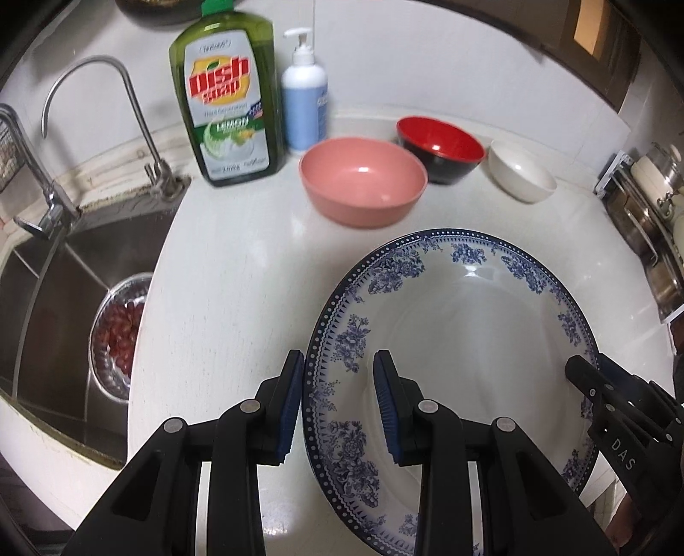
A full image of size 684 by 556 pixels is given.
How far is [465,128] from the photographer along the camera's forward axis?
0.339m

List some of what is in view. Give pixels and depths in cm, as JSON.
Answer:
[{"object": "big round blue-flowered white plate", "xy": [462, 342], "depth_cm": 14.2}, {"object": "pink bowl", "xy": [364, 180], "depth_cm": 28.3}]

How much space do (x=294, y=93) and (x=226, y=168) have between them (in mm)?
120

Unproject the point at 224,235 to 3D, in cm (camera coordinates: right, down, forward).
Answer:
(-12.1, -5.8, 25.4)

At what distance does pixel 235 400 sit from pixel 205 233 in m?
0.179

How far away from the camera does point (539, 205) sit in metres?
0.324

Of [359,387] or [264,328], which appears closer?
[359,387]

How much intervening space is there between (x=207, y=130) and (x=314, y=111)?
0.129 m

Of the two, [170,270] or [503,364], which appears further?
[170,270]

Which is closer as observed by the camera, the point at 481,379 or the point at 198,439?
the point at 198,439

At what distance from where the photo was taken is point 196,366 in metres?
0.185

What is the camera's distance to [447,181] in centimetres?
29.4

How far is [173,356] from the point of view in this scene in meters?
0.188

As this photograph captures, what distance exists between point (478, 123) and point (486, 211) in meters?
0.189

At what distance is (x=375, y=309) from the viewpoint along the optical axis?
139 mm

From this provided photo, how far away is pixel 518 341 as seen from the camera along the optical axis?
0.145 m

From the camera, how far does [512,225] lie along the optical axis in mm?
288

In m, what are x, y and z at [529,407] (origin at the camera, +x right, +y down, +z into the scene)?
(0.118, 0.073, 0.120)
